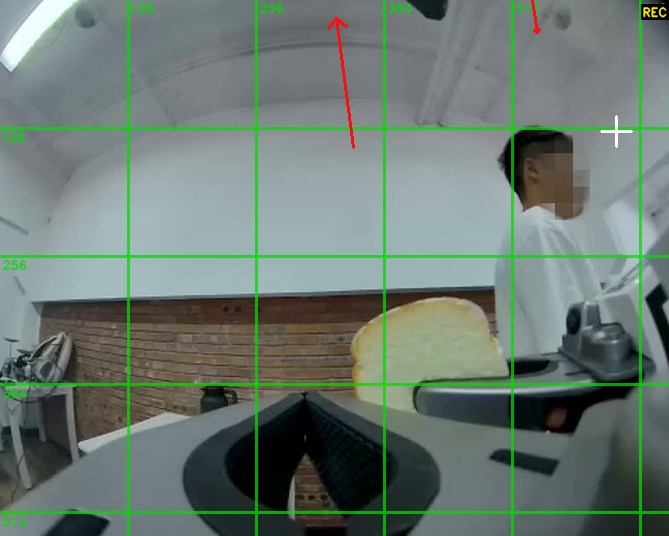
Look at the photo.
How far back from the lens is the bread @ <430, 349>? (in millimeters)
Maybe 125 mm.

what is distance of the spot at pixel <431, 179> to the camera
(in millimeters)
1276 mm, roughly.

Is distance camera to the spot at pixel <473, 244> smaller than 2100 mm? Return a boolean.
True

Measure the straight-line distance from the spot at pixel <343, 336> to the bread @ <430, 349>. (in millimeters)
968 mm or so.

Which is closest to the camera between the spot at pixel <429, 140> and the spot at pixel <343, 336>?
It's the spot at pixel <343, 336>.

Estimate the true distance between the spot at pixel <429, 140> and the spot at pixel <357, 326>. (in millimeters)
Close to 1408 mm.

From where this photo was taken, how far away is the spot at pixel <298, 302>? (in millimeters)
It's roughly 1092 mm from the lens.

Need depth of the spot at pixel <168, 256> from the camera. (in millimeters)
About 988 mm.

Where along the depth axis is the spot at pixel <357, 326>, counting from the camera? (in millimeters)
Somewhere near 1068 mm.

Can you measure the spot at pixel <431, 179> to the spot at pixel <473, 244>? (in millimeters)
approx 469 mm

